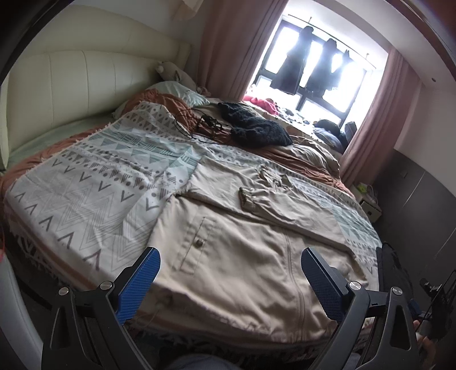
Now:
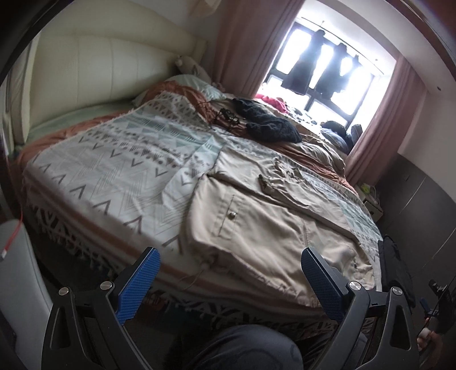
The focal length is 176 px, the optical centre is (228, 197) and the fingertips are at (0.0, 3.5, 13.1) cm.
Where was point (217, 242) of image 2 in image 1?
[177, 278]
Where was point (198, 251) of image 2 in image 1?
[152, 291]
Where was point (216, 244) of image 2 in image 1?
[175, 280]
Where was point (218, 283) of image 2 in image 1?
[177, 322]
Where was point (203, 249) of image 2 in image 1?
[156, 290]
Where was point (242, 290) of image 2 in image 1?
[203, 330]
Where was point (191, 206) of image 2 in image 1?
[151, 236]
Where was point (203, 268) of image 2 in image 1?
[158, 308]
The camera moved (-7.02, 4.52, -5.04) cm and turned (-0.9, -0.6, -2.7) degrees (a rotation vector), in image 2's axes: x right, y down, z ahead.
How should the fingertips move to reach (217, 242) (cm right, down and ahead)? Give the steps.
In image 1: (177, 278)
Lens distortion: too large to triangulate
Depth: about 32.6 cm
Right of the camera: about -2.2 cm
Down from the camera: about 8.5 cm
From the fingertips = (right, down, depth) - fingertips = (-2.2, 8.5, 32.6) - (0.0, 3.5, 13.1) = (-2.2, 5.0, 19.5) cm
Between the fingers? no
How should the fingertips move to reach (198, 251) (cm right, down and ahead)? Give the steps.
In image 1: (152, 291)
Lens distortion: too large to triangulate
Depth: about 27.8 cm
Right of the camera: about -5.0 cm
Down from the camera: about 8.8 cm
From the fingertips = (right, down, depth) - fingertips = (-5.0, 8.8, 27.8) - (0.0, 3.5, 13.1) = (-5.0, 5.3, 14.7) cm
Between the fingers? no
